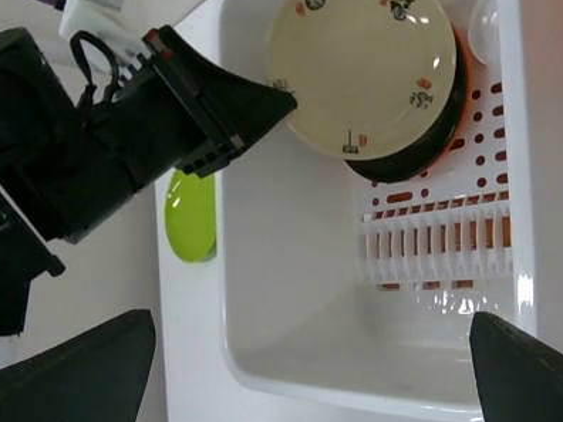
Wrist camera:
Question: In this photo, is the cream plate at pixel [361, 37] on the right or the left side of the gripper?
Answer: right

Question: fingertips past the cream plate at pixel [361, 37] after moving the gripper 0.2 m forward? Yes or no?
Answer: No.

